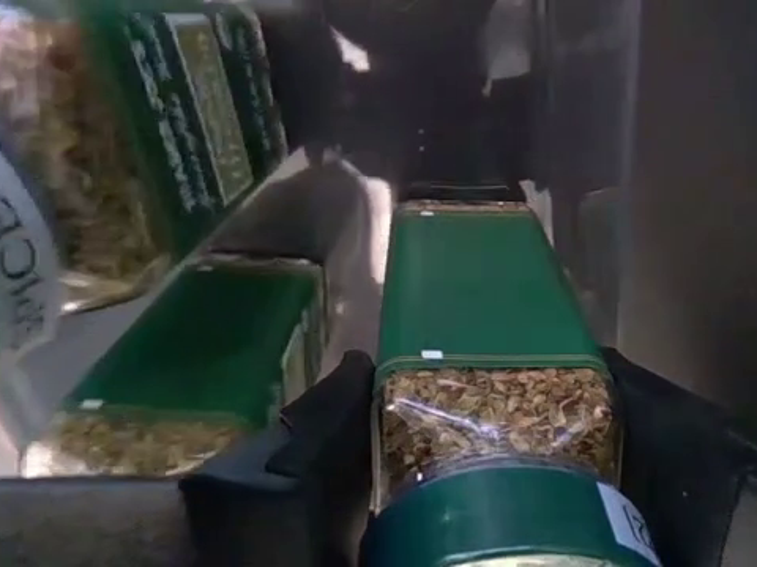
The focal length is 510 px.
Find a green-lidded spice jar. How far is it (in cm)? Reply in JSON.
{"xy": [499, 433], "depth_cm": 7.7}
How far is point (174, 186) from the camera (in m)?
0.084
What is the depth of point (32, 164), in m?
0.062
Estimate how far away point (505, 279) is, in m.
0.106
